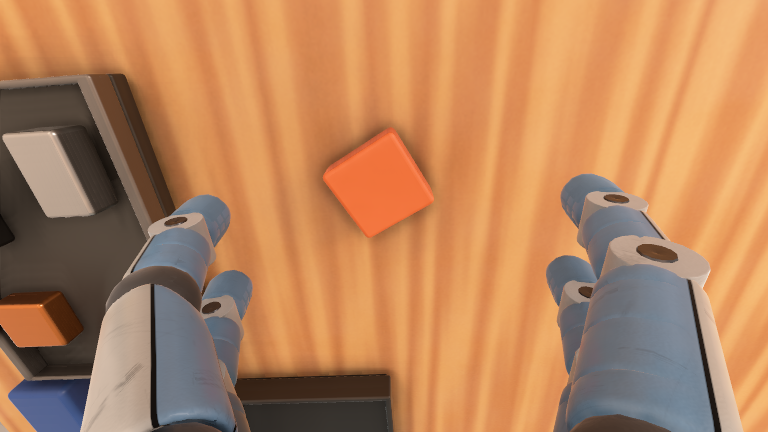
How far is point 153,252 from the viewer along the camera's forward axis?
0.085 meters

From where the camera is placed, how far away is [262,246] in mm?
231

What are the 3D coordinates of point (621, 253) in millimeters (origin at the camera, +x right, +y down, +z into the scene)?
(53, 8, 71)

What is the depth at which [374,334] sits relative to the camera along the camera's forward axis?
265 millimetres

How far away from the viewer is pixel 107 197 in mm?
195

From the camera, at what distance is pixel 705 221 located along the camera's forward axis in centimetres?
21.6

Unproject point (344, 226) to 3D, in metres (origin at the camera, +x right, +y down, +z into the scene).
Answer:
(-0.028, 0.007, 0.223)

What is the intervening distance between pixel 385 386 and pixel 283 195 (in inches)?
7.14

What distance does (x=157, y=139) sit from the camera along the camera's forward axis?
200 mm

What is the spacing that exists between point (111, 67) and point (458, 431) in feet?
1.325

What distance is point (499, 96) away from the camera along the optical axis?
0.606ft

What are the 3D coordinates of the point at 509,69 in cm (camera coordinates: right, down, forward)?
(7.1, -8.3, 17.9)

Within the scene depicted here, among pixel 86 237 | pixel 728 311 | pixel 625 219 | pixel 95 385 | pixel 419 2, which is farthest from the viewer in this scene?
pixel 728 311

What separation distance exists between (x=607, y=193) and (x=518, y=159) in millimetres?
101

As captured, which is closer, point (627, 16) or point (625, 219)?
point (625, 219)

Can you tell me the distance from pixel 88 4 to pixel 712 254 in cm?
42.1

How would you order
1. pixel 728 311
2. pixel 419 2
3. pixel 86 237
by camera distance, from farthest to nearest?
pixel 728 311 → pixel 86 237 → pixel 419 2

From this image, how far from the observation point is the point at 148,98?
0.189 m

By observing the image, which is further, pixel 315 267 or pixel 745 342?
pixel 745 342

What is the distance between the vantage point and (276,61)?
0.589 ft

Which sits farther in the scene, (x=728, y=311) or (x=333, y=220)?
(x=728, y=311)

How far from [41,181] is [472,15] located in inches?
9.98

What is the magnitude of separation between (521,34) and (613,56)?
0.175ft
